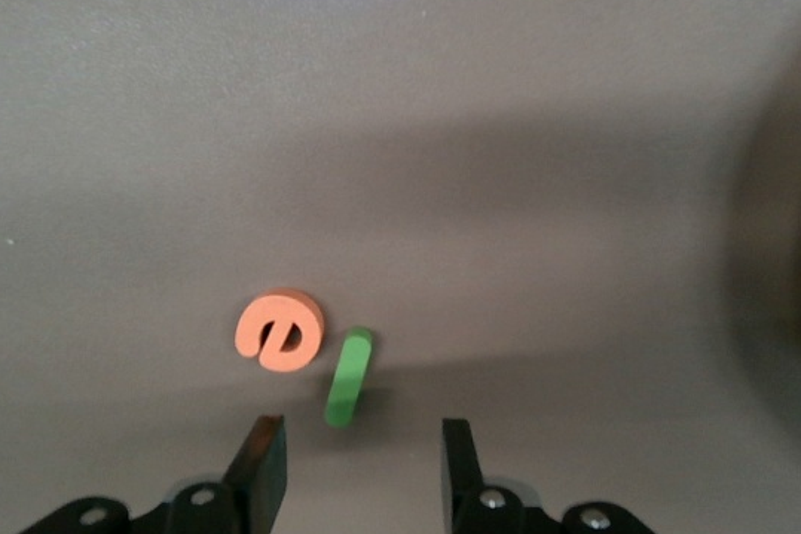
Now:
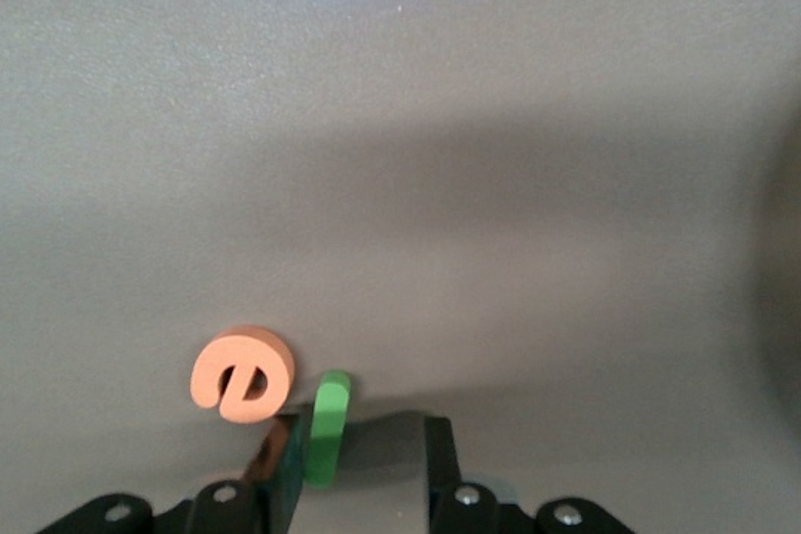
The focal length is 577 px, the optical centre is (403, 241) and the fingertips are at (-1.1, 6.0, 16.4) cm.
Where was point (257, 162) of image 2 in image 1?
[297, 144]
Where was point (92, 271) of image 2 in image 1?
[151, 236]
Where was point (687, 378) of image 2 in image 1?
[670, 350]
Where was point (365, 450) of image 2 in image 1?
[383, 398]
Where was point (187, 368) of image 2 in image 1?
[233, 322]
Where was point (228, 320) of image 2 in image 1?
[268, 281]
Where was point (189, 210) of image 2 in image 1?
[237, 184]
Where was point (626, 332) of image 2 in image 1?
[617, 307]
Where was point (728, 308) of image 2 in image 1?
[705, 288]
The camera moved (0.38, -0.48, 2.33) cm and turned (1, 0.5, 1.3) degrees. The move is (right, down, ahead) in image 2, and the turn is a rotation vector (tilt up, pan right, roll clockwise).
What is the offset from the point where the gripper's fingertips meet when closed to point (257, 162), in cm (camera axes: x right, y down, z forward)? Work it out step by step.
Same point in image 1: (297, 144)
Lens distortion: small
With the camera's turn undone = (297, 144) rotated by (-1, -0.5, -1.3) degrees = (290, 157)
Parallax in x = 290 - 257 = 33 px
Pixels from centre = 290 - 403 = -113 px
Depth = (focal length × move right - pixels from centre × move ahead) / parallax = (577 × 0.38 - (-113) × 2.33) / 33 = (219.26 - (-263.29)) / 33 = 482.55 / 33 = 14.6 cm
Right of the camera = (x - centre x) × depth / focal length = (257 - 403) × 14.6 / 577 = -3.7 cm
Down from the camera = (y - centre y) × depth / focal length = (162 - 241) × 14.6 / 577 = -2.0 cm
From the fingertips = (right, down, depth) - fingertips = (-3.7, -2.0, 14.6) - (-1.1, 6.0, 16.4) = (-2.6, -8.0, -1.8) cm
If I closed now, would that point be between the fingertips? no
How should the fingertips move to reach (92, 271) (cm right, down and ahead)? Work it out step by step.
Same point in image 1: (151, 236)
Lens distortion: small
With the camera's turn undone = (151, 236) rotated by (-1, -0.5, -1.3) degrees = (145, 252)
Parallax in x = 145 - 92 = 53 px
Pixels from centre = 145 - 403 = -258 px
Depth = (focal length × move right - pixels from centre × move ahead) / parallax = (577 × 0.38 - (-258) × 2.33) / 53 = (219.26 - (-601.14)) / 53 = 820.4 / 53 = 15.5 cm
Right of the camera = (x - centre x) × depth / focal length = (92 - 403) × 15.5 / 577 = -8.4 cm
Down from the camera = (y - centre y) × depth / focal length = (271 - 241) × 15.5 / 577 = 0.8 cm
From the fingertips = (right, down, depth) - fingertips = (-8.4, 0.8, 15.5) - (-1.1, 6.0, 16.4) = (-7.3, -5.2, -0.9) cm
If I closed now, would that point be between the fingertips? no
